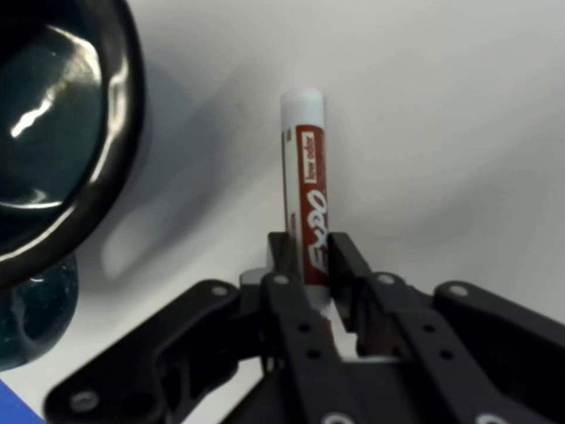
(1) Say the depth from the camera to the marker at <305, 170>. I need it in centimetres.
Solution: 17.2 cm
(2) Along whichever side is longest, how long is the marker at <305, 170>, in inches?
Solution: 3.2 in
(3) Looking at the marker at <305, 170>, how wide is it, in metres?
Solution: 0.017 m
